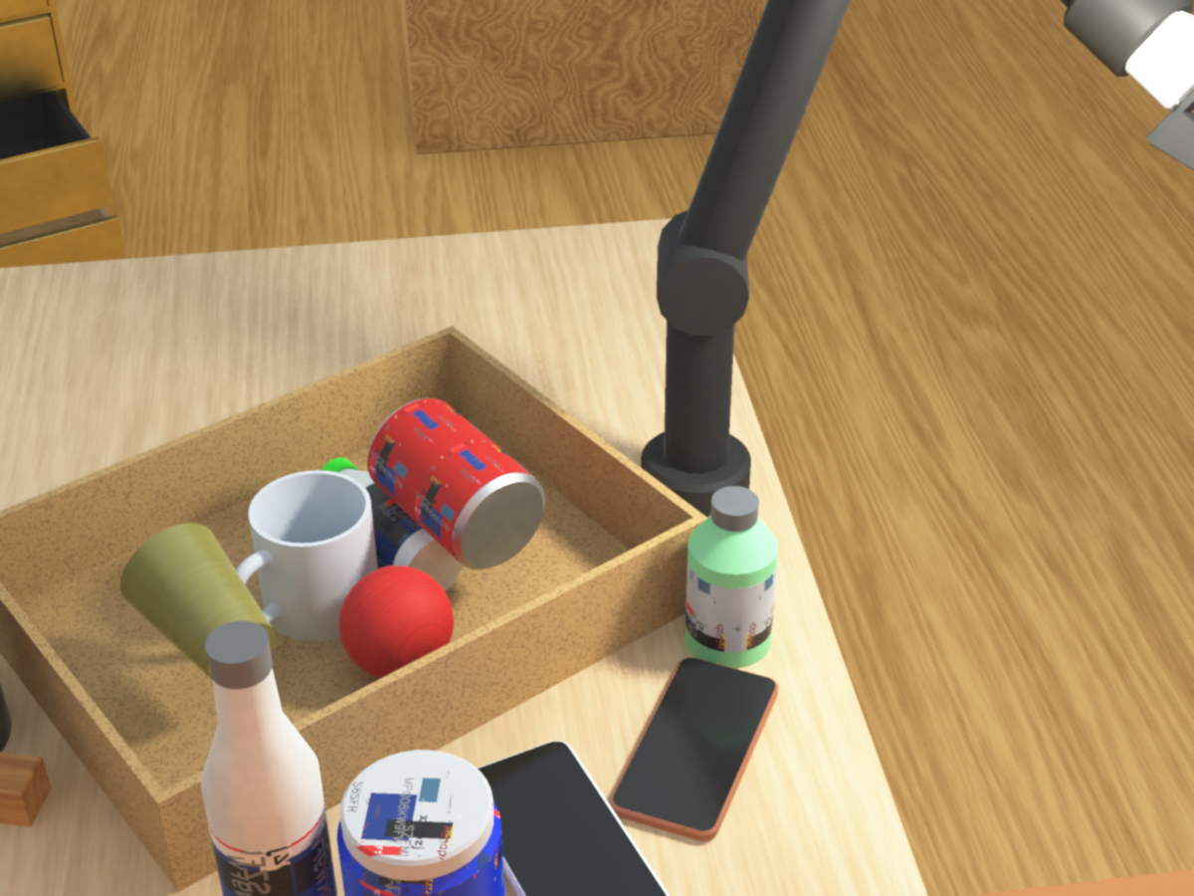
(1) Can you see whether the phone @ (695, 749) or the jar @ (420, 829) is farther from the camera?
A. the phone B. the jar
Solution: A.
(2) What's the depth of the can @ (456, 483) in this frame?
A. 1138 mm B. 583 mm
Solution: A.
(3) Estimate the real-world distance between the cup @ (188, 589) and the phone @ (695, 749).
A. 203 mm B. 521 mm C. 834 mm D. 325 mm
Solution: D.
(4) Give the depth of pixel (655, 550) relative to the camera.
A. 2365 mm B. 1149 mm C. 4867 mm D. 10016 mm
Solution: B.
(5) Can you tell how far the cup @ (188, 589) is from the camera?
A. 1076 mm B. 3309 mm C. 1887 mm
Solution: A.
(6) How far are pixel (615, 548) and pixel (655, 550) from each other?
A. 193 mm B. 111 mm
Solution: B.
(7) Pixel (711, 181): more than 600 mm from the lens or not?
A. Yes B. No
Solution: A.
